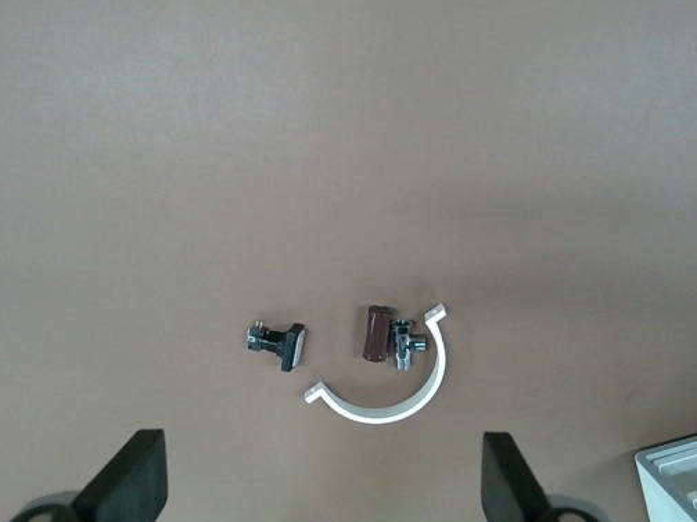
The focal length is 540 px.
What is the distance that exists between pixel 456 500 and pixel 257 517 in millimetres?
263

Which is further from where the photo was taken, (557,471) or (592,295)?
(557,471)

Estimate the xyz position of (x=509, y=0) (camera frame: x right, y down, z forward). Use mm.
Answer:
(169, -273, 556)

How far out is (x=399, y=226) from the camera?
2.014 feet

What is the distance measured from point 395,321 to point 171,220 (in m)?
0.283

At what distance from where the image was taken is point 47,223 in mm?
617

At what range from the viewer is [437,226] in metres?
0.614

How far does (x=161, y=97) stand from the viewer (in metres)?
0.583

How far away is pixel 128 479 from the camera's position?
126 millimetres

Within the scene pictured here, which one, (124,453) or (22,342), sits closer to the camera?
(124,453)

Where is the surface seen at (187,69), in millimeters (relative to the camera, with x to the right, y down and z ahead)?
(-172, -205, 575)

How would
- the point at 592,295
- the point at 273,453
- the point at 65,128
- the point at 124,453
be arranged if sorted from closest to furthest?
the point at 124,453 < the point at 65,128 < the point at 592,295 < the point at 273,453

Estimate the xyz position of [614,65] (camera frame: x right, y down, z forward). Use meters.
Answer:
(0.287, -0.211, 0.570)

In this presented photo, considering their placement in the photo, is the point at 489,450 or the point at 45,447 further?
the point at 45,447

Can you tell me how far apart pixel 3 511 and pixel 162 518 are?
8.21 inches

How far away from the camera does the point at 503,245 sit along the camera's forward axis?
2.028ft

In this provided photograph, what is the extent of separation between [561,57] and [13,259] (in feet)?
2.162

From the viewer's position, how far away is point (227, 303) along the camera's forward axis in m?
0.638

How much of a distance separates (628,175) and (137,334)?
0.601 metres

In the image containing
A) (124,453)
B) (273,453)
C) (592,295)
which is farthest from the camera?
(273,453)

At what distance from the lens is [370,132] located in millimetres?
590

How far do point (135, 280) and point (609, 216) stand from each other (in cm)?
55.5

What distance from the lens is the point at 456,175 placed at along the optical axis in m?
0.600
